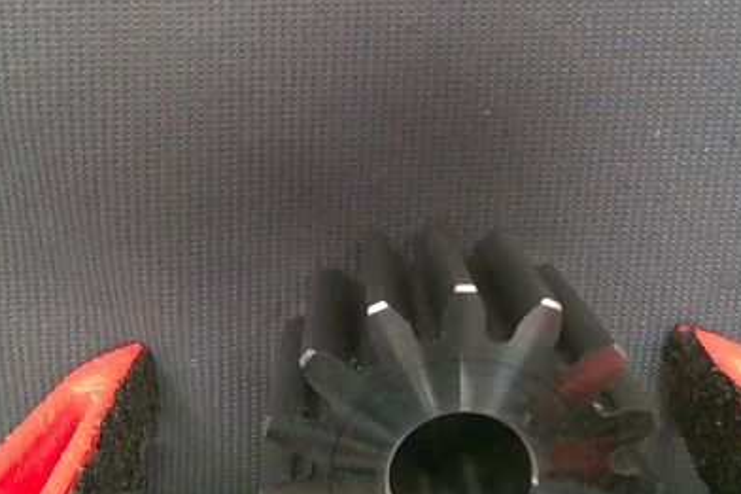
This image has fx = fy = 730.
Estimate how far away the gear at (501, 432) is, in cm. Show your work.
True span ~ 4.1 cm
Edges: (265, 432), (651, 432)
Span in pixels = 651 - 265 = 386 px
Distance = focal length * true span / span in pixels = 730 * 4.1 / 386 = 7.8 cm
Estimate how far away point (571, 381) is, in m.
0.075
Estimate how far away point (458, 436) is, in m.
0.080
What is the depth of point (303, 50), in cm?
8.7
